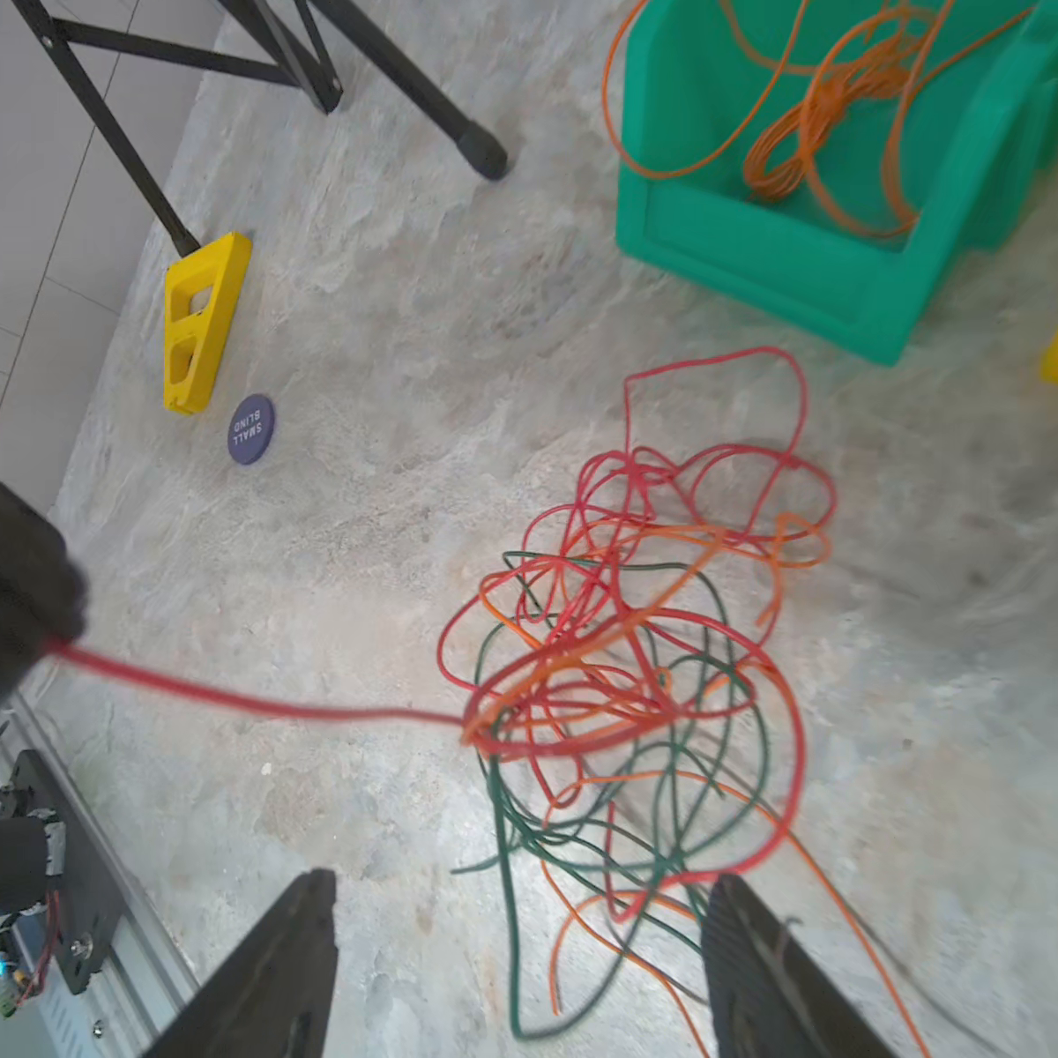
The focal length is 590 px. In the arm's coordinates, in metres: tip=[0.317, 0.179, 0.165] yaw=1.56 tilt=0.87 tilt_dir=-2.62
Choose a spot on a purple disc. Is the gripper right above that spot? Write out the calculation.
Purple disc: at (253, 420)
Going straight down, the gripper lands at: (730, 802)
Gap right in the picture ≈ -0.310 m
Gap up in the picture ≈ 0.224 m
Picture right, in the arm's axes = (cos(yaw), sin(yaw)) = (cos(1.56), sin(1.56)) = (0.011, 1.000)
Picture up, in the arm's axes = (-sin(yaw), cos(yaw)) = (-1.000, 0.011)
Move = gap right * picture right + gap up * picture up = -0.310 * (0.011, 1.000) + 0.224 * (-1.000, 0.011) = (-0.227, -0.308) m
Target = tip + move = (0.317, 0.179) + (-0.227, -0.308) = (0.090, -0.129) m
Length of the move = sqrt((-0.227)^2 + (-0.308)^2) = 0.383 m
Lined up (within 0.02 m)? 0.383 >= 0.02, so no
